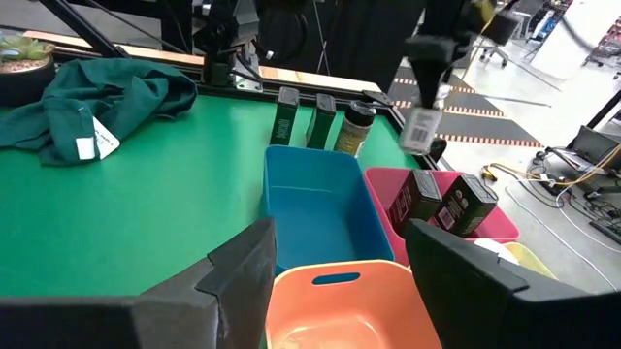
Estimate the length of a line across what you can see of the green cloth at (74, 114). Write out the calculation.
Real size ≈ 22.6 cm
Edges: (14, 147), (167, 66)
Size in pixels = √((167 - 14)² + (147 - 66)²) = 173 px
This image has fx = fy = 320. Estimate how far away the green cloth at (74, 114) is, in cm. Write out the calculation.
Distance = focal length × real size / size in pixels = 320 × 22.6 / 173 = 41.8 cm
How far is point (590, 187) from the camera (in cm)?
269.5
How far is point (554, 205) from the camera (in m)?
2.40
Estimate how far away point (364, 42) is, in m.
2.14
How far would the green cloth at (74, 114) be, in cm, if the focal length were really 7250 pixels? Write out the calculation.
Distance = focal length × real size / size in pixels = 7250 × 22.6 / 173 = 947.1 cm
